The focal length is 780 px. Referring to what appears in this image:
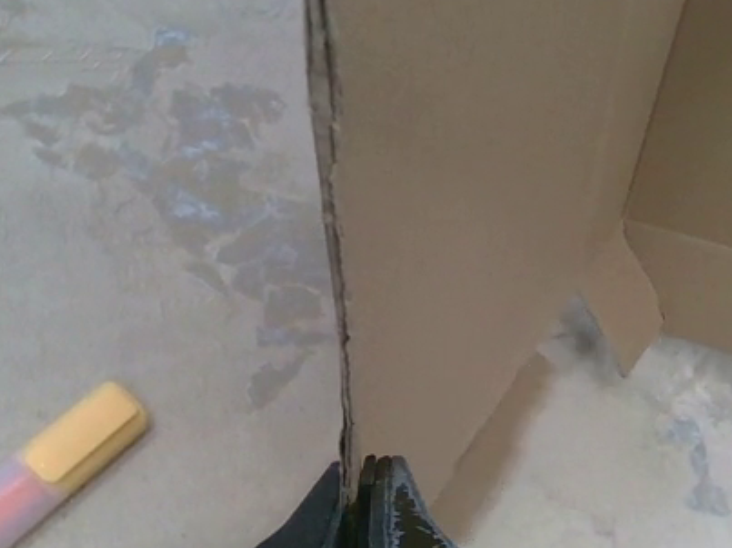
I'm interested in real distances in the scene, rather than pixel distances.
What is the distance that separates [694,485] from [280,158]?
0.910 ft

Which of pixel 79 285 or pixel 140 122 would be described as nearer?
pixel 79 285

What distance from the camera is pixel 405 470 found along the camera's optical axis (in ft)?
0.447

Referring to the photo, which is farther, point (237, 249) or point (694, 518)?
point (694, 518)

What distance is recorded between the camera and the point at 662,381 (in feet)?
1.408

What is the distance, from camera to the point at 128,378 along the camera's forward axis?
311mm

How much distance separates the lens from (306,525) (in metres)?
0.107

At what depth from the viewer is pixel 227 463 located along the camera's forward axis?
1.014 ft

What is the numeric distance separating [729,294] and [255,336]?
23.2cm

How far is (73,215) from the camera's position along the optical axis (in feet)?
1.106

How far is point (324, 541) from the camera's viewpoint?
0.328 ft

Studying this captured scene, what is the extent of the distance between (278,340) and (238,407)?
0.122 feet

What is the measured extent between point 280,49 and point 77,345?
0.676 feet

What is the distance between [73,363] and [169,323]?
4.2 cm

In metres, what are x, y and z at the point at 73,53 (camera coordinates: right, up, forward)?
(-0.135, 0.101, 0.379)

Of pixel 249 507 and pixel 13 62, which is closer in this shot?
pixel 249 507

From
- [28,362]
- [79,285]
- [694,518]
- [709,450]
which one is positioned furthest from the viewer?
[709,450]

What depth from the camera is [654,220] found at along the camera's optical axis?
36.2cm

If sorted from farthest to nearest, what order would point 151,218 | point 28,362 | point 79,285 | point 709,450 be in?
point 709,450 → point 151,218 → point 79,285 → point 28,362

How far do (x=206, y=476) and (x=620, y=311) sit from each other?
0.689 feet

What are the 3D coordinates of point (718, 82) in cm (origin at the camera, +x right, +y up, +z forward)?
(14.2, 7.7, 31.2)

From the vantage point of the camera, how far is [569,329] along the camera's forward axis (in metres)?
0.420

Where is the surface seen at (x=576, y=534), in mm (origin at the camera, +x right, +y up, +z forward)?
(100, -124, 357)
